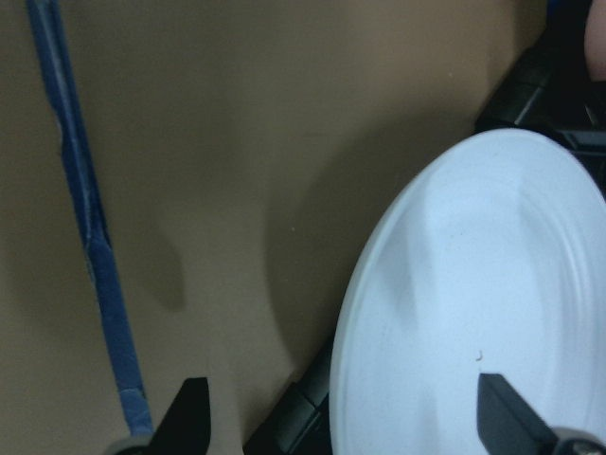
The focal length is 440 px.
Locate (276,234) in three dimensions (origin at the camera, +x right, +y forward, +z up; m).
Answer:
(-0.013, 0.195, -0.002)

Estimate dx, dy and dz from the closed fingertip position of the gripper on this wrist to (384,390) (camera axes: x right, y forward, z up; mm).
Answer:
(20, 19, -8)

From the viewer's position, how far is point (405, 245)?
0.176 meters

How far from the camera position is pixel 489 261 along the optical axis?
0.211 meters

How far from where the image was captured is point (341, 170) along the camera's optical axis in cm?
20.1

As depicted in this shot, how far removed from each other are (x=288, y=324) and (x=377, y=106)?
0.109 metres

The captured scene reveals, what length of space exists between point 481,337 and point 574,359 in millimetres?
69

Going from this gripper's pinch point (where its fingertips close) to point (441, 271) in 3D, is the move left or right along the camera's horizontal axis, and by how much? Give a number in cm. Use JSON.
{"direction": "right", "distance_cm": 4.8}

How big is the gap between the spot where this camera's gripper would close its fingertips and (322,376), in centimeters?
4.5

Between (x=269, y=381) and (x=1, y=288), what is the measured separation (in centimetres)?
11.6

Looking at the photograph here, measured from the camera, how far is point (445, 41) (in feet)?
0.684

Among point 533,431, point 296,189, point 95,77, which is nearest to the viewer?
point 533,431

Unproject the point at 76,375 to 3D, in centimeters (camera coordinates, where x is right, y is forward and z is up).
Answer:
(-9.1, 17.4, -5.8)

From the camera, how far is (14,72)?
0.149 m

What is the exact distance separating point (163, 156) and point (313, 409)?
12.7 centimetres

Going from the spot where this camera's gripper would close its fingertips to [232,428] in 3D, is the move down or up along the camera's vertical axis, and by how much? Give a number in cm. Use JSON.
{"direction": "down", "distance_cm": 3.5}

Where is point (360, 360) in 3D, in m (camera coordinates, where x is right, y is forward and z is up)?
(0.021, 0.168, -0.050)

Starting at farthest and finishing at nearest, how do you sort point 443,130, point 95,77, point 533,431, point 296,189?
point 443,130
point 296,189
point 95,77
point 533,431

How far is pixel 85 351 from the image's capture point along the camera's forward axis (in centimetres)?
17.4

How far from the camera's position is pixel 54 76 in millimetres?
154

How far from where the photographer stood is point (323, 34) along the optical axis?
186mm

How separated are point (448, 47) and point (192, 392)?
187 mm

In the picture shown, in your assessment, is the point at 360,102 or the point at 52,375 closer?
the point at 52,375

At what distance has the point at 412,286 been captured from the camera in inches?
7.31

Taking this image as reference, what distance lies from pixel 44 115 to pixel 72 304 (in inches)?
2.79

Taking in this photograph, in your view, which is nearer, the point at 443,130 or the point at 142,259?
the point at 142,259
